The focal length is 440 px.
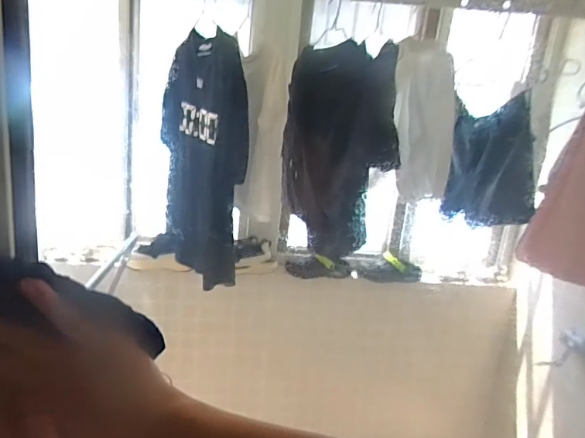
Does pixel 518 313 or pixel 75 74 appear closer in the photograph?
pixel 75 74

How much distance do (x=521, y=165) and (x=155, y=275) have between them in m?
1.38

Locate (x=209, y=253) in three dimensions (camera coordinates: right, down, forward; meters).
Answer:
(-0.254, 0.104, 1.318)

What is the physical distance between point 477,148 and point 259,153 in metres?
0.68

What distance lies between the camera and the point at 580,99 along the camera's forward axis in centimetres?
159.5

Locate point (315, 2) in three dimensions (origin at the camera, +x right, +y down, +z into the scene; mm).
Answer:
(80, -789, 1613)

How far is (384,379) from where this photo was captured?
209.3cm

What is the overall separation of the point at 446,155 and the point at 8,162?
46.15 inches

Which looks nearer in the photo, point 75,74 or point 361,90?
point 361,90

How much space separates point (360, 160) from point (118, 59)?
3.257 ft

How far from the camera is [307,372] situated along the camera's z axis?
2.02 m

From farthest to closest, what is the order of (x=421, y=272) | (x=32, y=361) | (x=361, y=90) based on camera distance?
(x=421, y=272), (x=361, y=90), (x=32, y=361)

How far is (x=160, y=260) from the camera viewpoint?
1.80 metres

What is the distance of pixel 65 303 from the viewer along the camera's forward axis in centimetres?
29.6

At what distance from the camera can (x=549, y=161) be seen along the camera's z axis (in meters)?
1.45

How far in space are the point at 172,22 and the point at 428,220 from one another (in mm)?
1321

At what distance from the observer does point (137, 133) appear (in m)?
1.81

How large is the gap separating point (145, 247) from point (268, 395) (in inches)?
34.14

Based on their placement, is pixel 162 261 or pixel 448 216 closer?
pixel 448 216

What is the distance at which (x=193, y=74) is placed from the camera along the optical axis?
4.390 feet

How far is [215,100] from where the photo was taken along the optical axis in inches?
47.92

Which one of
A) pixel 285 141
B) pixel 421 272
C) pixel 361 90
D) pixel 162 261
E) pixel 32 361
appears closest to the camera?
pixel 32 361

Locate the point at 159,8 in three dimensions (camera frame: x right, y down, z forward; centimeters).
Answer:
(-52.5, -82.3, 168.5)
